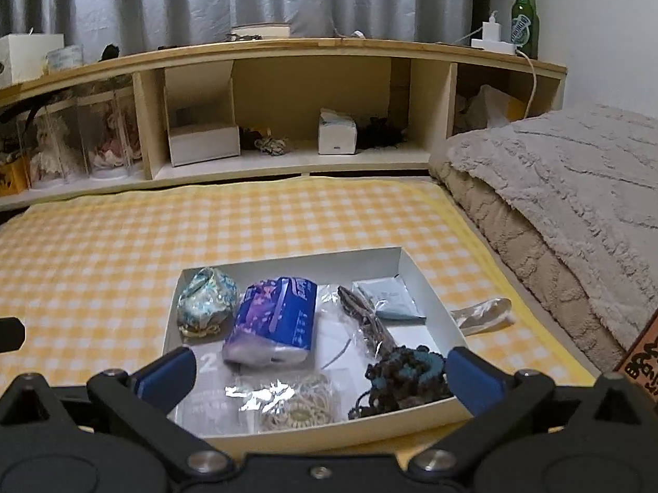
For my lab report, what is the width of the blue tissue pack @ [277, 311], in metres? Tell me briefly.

Width-wise, the blue tissue pack @ [277, 311] comes in at 0.085 metres.

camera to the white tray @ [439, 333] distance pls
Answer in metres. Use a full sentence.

The camera is separated from the white tray @ [439, 333] by 0.438 metres.

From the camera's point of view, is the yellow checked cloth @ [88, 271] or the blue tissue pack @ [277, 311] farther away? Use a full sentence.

Between the yellow checked cloth @ [88, 271] and the blue tissue pack @ [277, 311], the one that lies farther from the camera is the yellow checked cloth.

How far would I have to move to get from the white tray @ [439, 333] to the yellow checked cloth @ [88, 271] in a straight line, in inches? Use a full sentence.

The direct distance between the white tray @ [439, 333] and the yellow checked cloth @ [88, 271] works out to 21.1 inches.

